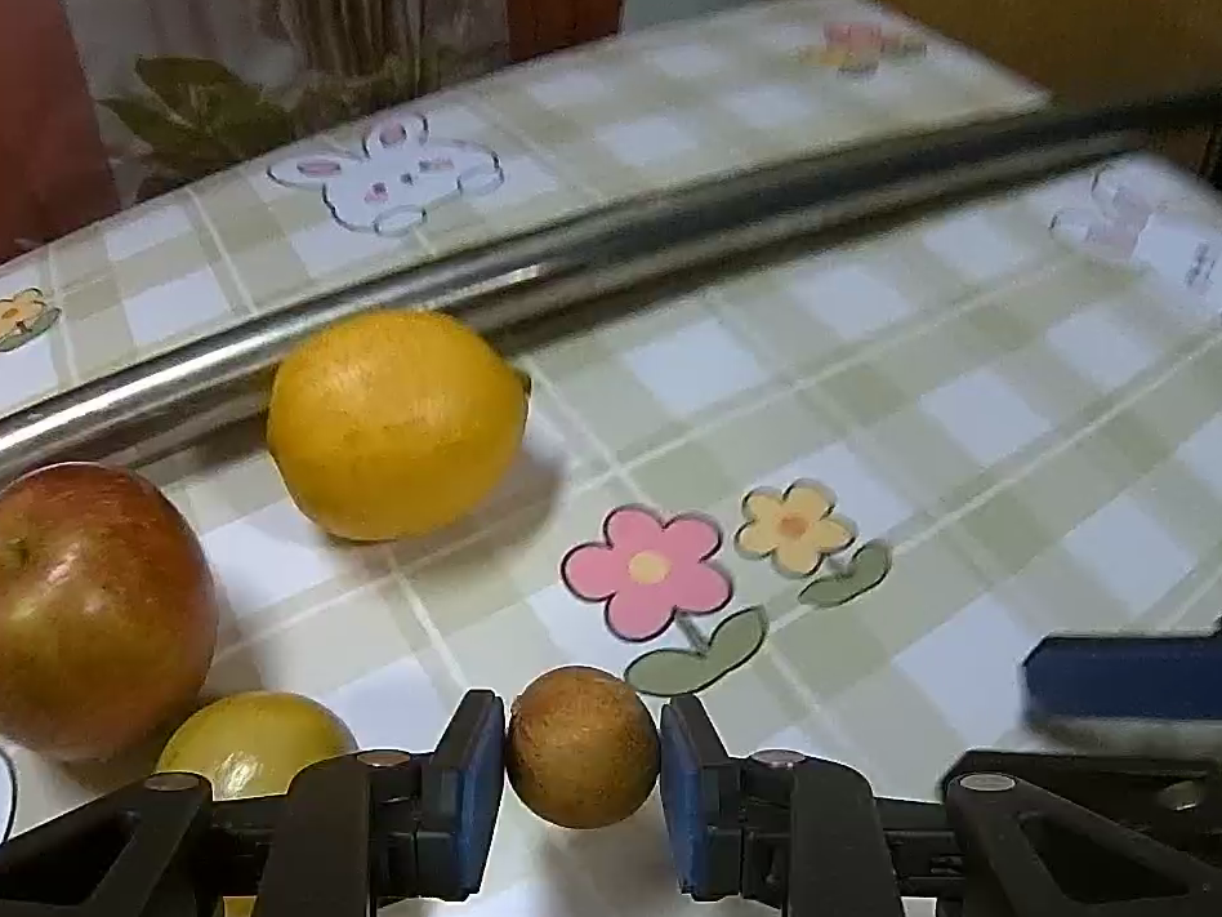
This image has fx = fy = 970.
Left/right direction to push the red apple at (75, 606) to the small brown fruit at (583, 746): right.
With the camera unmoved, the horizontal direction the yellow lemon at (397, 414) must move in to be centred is right.
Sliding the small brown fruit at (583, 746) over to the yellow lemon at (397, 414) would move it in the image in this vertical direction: up.
